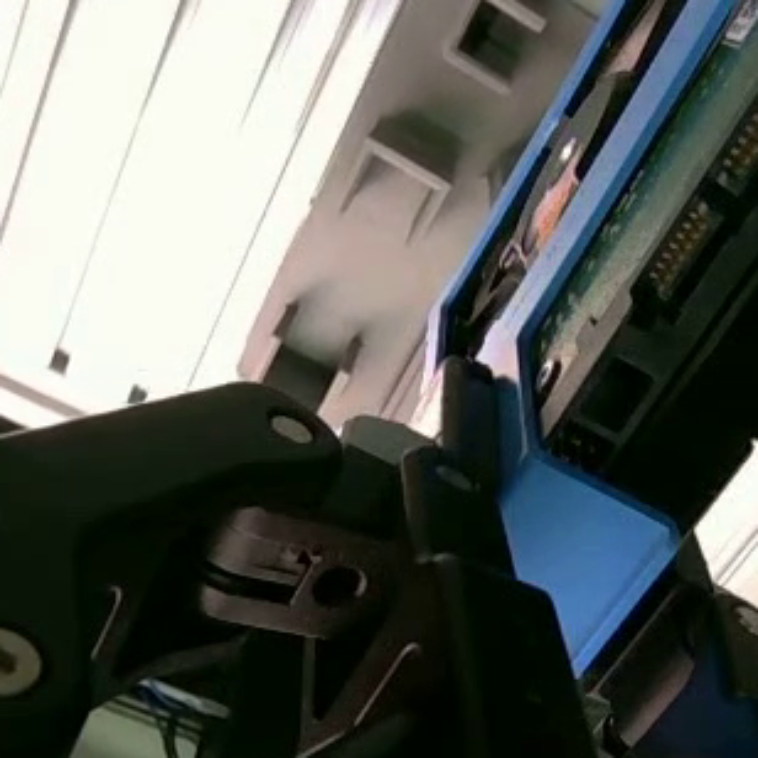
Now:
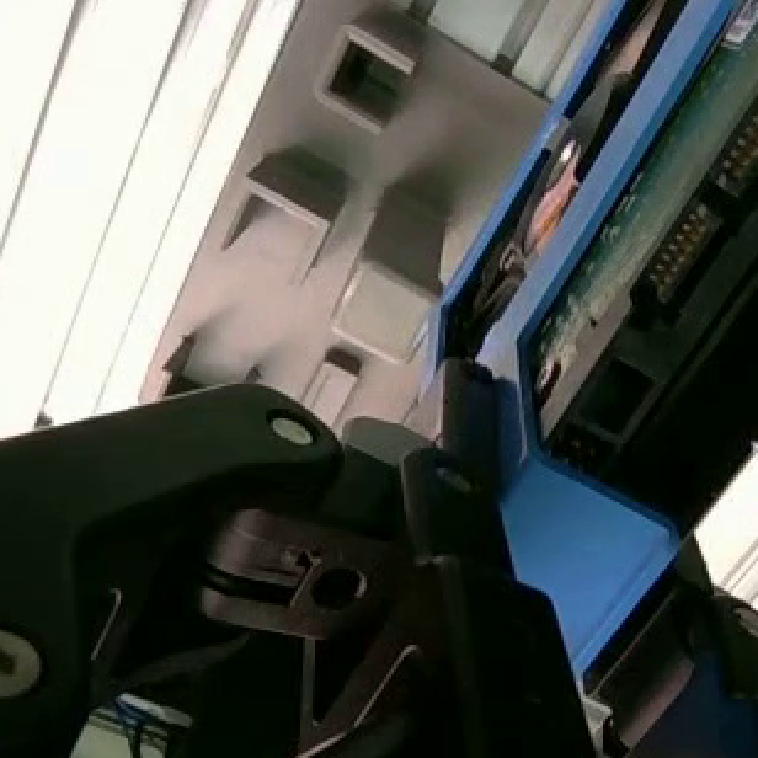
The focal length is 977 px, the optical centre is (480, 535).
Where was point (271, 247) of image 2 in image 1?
[377, 214]
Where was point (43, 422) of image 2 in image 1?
[133, 395]
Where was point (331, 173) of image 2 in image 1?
[443, 138]
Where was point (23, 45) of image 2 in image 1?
[138, 7]
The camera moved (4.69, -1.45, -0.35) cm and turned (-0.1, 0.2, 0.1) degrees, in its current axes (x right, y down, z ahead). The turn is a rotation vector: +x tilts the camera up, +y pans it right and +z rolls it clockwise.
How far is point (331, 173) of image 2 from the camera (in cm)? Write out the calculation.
Match in image 1: (443, 138)
Lens distortion: small
Without the rotation = (443, 138) rotated by (0.1, -0.2, -0.1) degrees = (439, 136)
Disparity in x = 439 - 331 = 108 px
Pixels from centre = 439 - 480 = -41 px
Depth = (focal length × move right - pixels from centre × move ahead) / disparity = (977 × 4.69 - (-41) × (-0.35)) / 108 = (4582.13 - 14.35) / 108 = 4567.78 / 108 = 42.3 cm
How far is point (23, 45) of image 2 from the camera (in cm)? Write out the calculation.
Match in image 1: (138, 7)
Lens distortion: small
Without the rotation = (138, 7) rotated by (0.1, -0.2, -0.1) degrees = (133, 5)
Disparity in x = 133 - 23 = 110 px
Pixels from centre = 133 - 480 = -347 px
Depth = (focal length × move right - pixels from centre × move ahead) / disparity = (977 × 4.69 - (-347) × (-0.35)) / 110 = (4582.13 - 121.45) / 110 = 4460.68 / 110 = 40.6 cm
